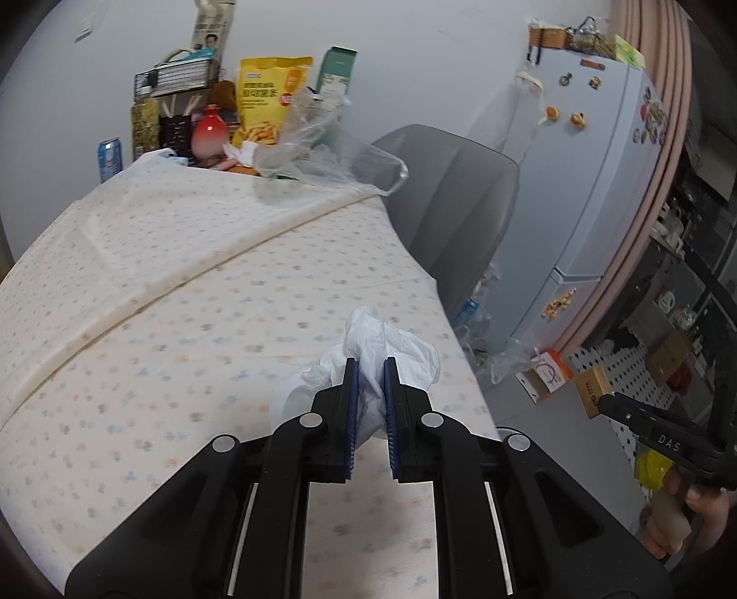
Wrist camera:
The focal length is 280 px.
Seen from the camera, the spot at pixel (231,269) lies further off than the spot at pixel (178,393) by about 0.12 meters.
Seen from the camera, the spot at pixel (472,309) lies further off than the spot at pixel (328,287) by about 0.75 meters.
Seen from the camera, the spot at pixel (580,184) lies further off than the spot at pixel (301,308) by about 0.44 meters.
